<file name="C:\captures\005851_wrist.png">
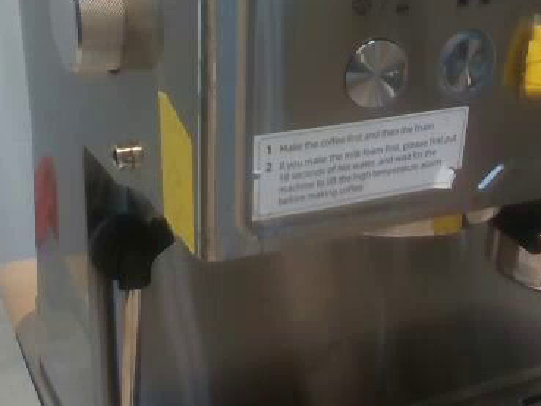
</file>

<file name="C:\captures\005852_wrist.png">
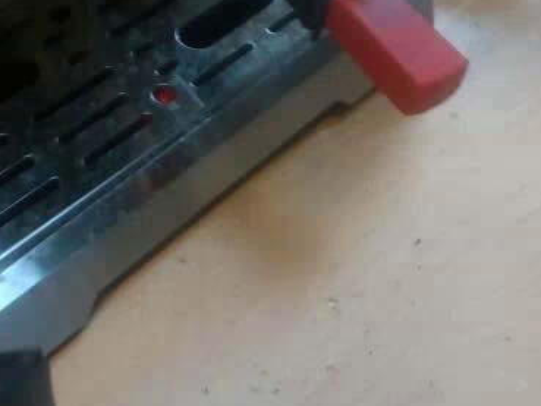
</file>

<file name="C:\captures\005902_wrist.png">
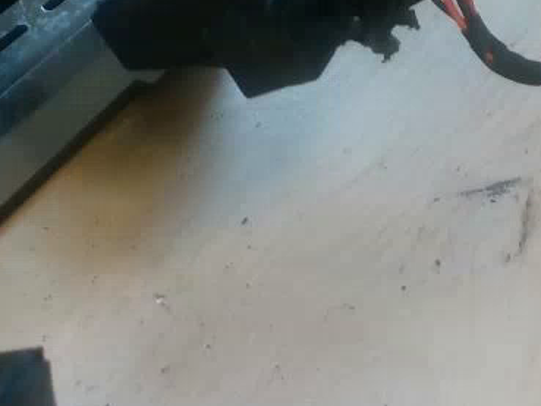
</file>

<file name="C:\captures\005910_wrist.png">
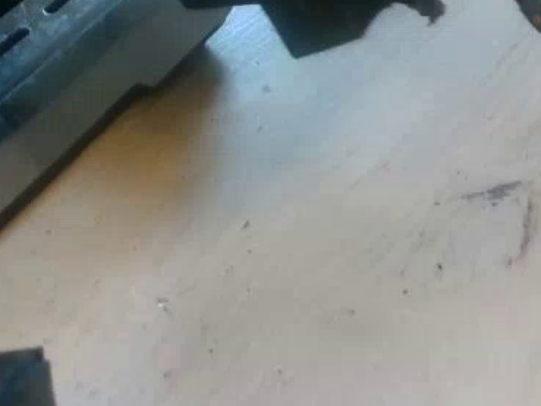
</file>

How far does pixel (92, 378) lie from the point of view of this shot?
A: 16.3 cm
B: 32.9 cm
B
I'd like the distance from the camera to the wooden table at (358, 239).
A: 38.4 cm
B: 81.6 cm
A
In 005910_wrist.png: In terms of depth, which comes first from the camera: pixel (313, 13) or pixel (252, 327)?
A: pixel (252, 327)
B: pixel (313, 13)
B
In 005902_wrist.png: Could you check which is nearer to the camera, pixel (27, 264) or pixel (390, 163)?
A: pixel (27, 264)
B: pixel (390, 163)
A
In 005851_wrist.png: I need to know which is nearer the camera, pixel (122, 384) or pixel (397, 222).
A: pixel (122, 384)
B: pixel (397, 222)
B
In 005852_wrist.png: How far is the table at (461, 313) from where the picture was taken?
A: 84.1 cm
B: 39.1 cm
B
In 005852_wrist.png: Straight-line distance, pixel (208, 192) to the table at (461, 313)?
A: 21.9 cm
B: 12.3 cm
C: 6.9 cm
B
